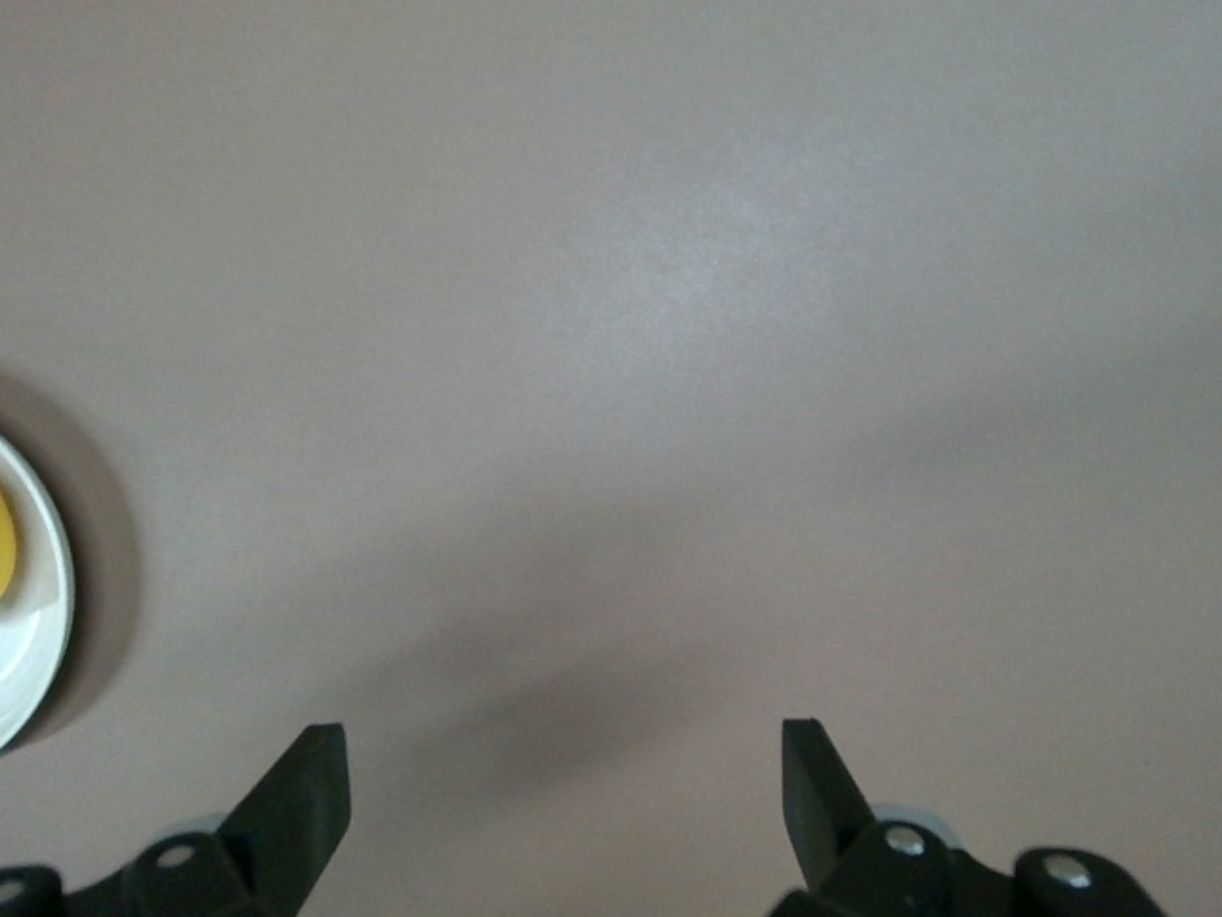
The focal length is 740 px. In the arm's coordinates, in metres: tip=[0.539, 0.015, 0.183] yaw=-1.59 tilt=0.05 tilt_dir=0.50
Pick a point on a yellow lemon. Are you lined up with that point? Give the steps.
Yellow lemon: at (6, 516)
Going straight down, the gripper lands at: (598, 556)
Offset right in the picture ≈ -0.273 m
Offset up in the picture ≈ 0.024 m
Picture right, in the arm's axes = (cos(yaw), sin(yaw)) = (cos(-1.59), sin(-1.59)) = (-0.019, -1.000)
Picture up, in the arm's axes = (-sin(yaw), cos(yaw)) = (1.000, -0.019)
Move = offset right × picture right + offset up × picture up = -0.273 × (-0.019, -1.000) + 0.024 × (1.000, -0.019) = (0.029, 0.273) m
New position = tip + move = (0.539, 0.015) + (0.029, 0.273) = (0.568, 0.288) m
Distance to move = √(0.029² + 0.273²) = 0.275 m
Lined up (within 0.02 m)? 0.275 ≥ 0.02, so no
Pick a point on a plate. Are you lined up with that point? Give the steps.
Plate: at (35, 602)
Going straight down, the gripper lands at: (598, 556)
Offset right in the picture ≈ -0.263 m
Offset up in the picture ≈ -0.017 m
Picture right, in the arm's axes = (cos(yaw), sin(yaw)) = (cos(-1.59), sin(-1.59)) = (-0.019, -1.000)
Picture up, in the arm's axes = (-sin(yaw), cos(yaw)) = (1.000, -0.019)
Move = offset right × picture right + offset up × picture up = -0.263 × (-0.019, -1.000) + (-0.017) × (1.000, -0.019) = (-0.012, 0.263) m
New position = tip + move = (0.539, 0.015) + (-0.012, 0.263) = (0.527, 0.278) m
Distance to move = √((-0.012)² + 0.263²) = 0.263 m
Lined up (within 0.02 m)? 0.263 ≥ 0.02, so no
